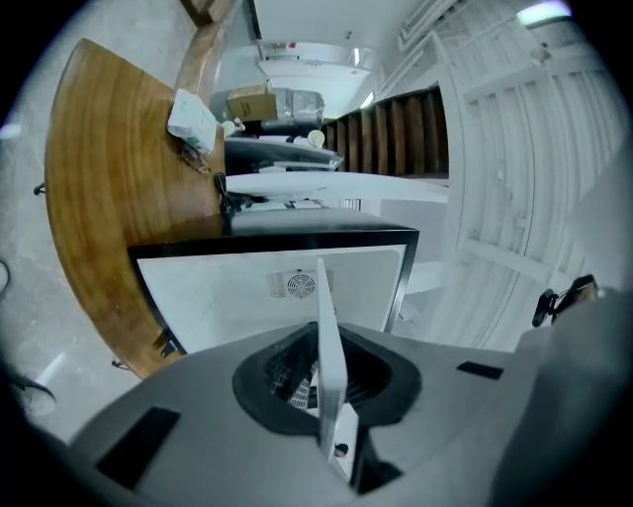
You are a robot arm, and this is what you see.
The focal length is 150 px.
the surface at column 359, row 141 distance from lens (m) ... 2.19
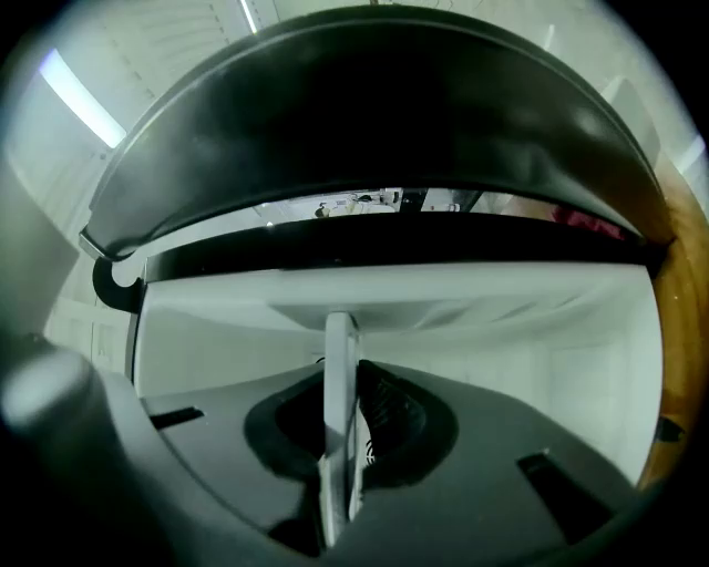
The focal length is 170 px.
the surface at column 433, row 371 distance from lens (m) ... 0.22
